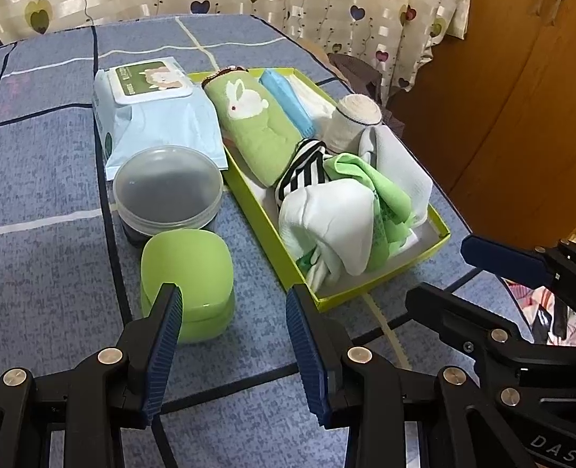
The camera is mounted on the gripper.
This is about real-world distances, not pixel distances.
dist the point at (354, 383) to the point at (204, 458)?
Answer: ~10.9 centimeters
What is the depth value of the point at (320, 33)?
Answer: ~71.7 centimeters
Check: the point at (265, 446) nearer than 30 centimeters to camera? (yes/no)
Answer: yes
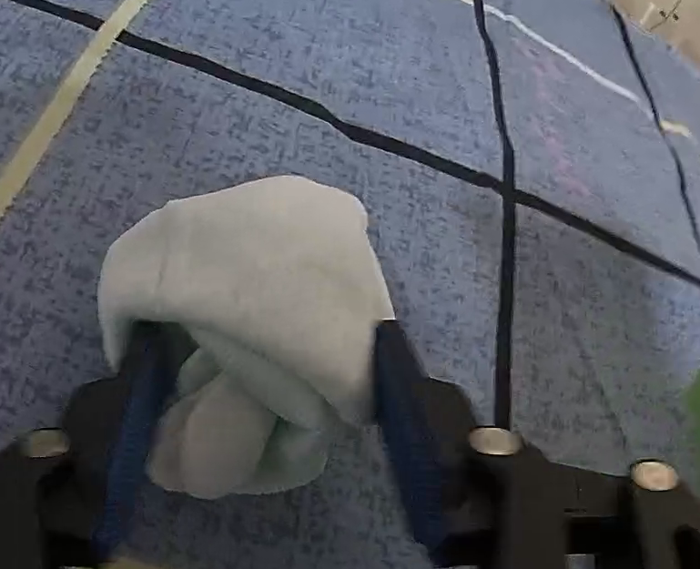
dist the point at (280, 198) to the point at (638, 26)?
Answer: ~42.7 centimeters
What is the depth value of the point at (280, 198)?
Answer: ~10.8 centimeters
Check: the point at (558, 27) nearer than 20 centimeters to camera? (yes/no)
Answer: no
